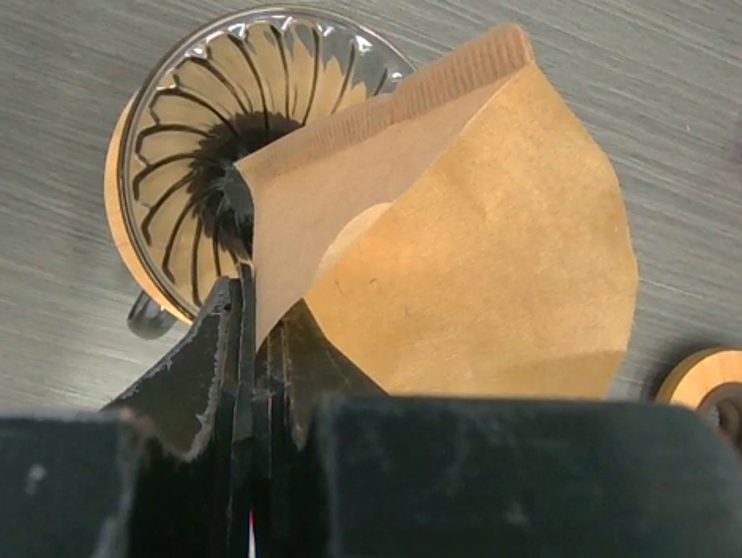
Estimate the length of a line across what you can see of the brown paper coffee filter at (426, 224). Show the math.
True size ≈ 7.8 cm
Opposite edges: (254, 245), (623, 202)
Size in the image = √((623 - 254)² + (245 - 202)²) = 371 px
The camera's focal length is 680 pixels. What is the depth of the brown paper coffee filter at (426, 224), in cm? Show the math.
Distance = focal length × true size / size in the image = 680 × 7.8 / 371 = 14.3 cm
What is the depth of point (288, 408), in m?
0.077
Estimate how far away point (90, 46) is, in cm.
36.0
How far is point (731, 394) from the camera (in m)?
0.416
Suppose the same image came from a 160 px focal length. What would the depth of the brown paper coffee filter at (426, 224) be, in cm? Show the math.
Distance = focal length × true size / size in the image = 160 × 7.8 / 371 = 3.4 cm
